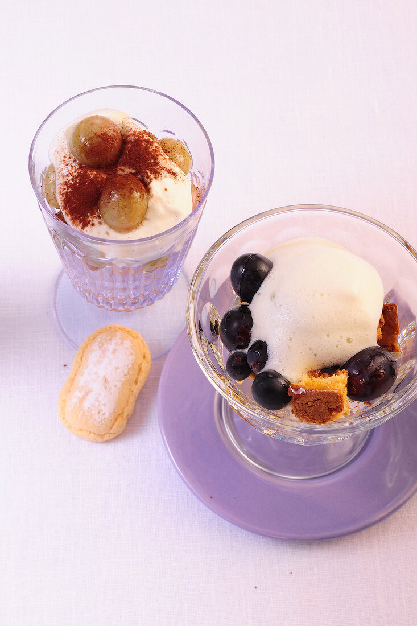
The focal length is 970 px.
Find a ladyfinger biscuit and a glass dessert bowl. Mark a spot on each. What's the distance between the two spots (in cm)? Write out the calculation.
Ladyfinger biscuit: at (104, 383), depth ≈ 47.9 cm
Glass dessert bowl: at (120, 256), depth ≈ 43.8 cm
Offset across the image ≈ 6.1 cm
Depth offset = 47.9 - 43.8 = 4.1 cm
Straight-line distance = √(offset across the image² + depth offset²) = √(6.1² + 4.1²) = 7.3 cm
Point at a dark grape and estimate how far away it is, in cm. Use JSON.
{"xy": [370, 374], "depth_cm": 40.4}
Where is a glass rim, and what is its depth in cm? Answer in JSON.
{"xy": [120, 241], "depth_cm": 42.2}
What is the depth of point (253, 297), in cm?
43.2
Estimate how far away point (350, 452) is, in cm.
47.1
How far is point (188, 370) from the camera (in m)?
0.484
